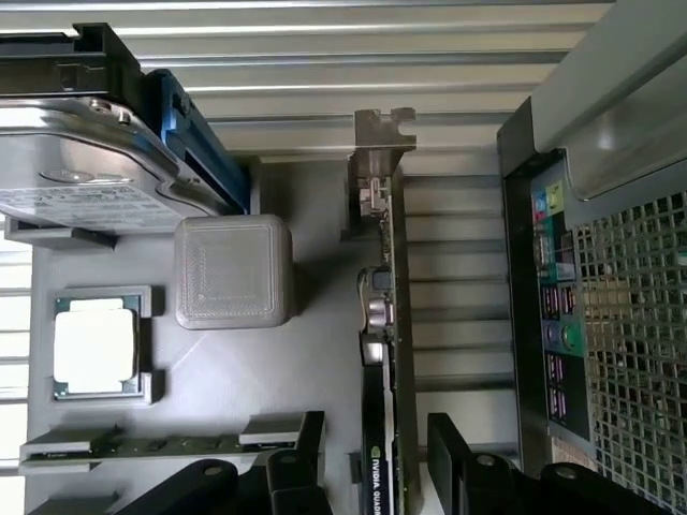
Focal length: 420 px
Measured from the camera, the farther of the gpu and the rounded grey plastic block is the gpu.
The width across the rounded grey plastic block works out to 1 inch.
From the viewpoint of this photo, the long narrow green memory stick is 9 inches away.
The depth of the white label is 7 inches.
